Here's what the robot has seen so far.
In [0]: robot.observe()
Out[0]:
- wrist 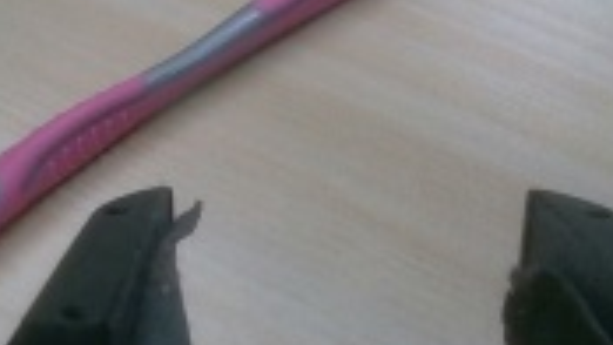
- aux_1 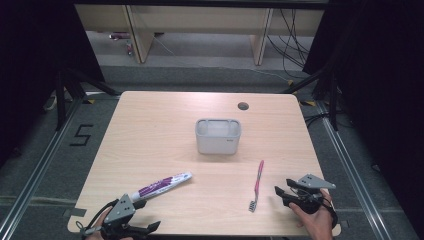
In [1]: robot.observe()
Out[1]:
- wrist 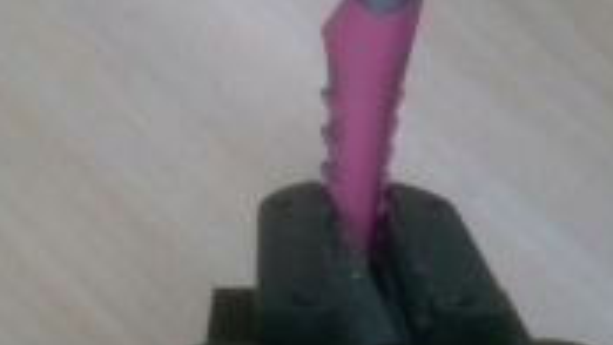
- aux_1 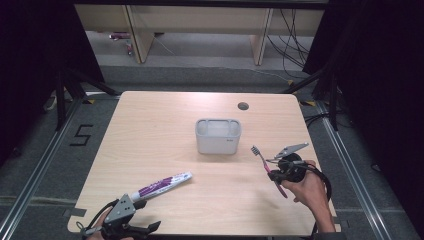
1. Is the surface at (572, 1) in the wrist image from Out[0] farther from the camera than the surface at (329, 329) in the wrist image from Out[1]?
Yes.
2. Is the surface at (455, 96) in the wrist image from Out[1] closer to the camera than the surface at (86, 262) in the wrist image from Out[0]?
No.
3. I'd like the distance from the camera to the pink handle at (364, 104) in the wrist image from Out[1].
86 mm.
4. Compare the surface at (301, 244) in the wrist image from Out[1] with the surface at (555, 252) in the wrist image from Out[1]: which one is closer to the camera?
The surface at (301, 244) in the wrist image from Out[1].
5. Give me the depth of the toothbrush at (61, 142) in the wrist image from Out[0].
156 mm.
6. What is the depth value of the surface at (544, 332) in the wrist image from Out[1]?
182 mm.
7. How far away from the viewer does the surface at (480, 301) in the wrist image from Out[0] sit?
141 mm.
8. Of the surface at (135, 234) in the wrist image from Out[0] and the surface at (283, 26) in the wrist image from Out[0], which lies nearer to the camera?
The surface at (135, 234) in the wrist image from Out[0].
